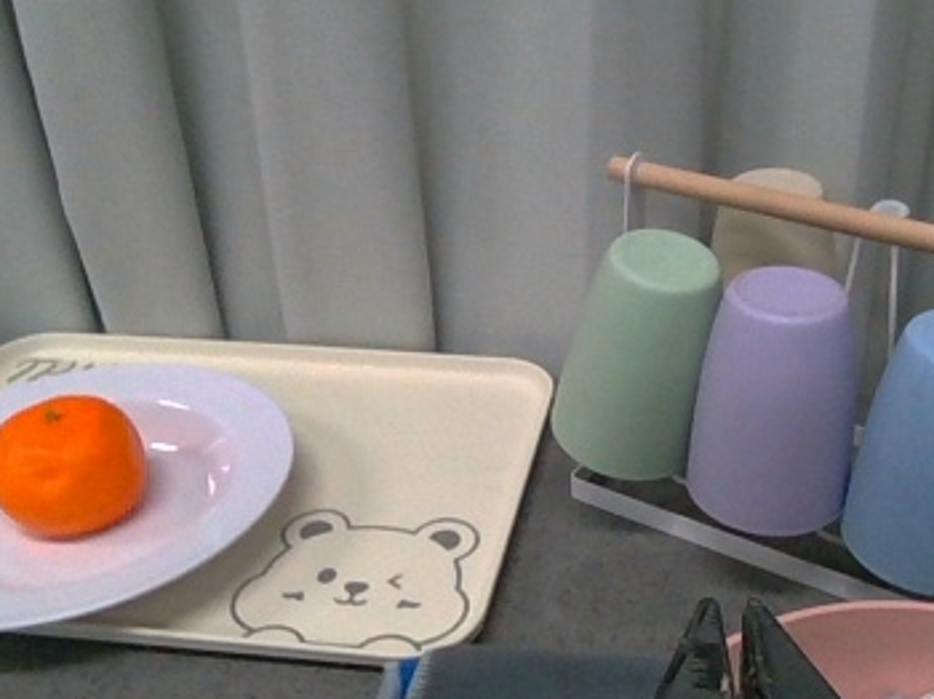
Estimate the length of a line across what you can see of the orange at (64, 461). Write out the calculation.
True span ~ 7.3 cm
Edge pixels: (45, 403), (89, 535)
Span in pixels = sqrt((89 - 45)**2 + (535 - 403)**2) = 139 px
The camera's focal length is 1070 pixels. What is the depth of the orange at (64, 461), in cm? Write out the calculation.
Depth = focal length * true span / span in pixels = 1070 * 7.3 / 139 = 56.2 cm
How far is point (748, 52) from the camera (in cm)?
63.0
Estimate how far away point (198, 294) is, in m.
0.720
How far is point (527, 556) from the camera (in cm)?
56.1
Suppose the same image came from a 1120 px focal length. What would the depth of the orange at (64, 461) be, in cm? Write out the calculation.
Depth = focal length * true span / span in pixels = 1120 * 7.3 / 139 = 58.8 cm
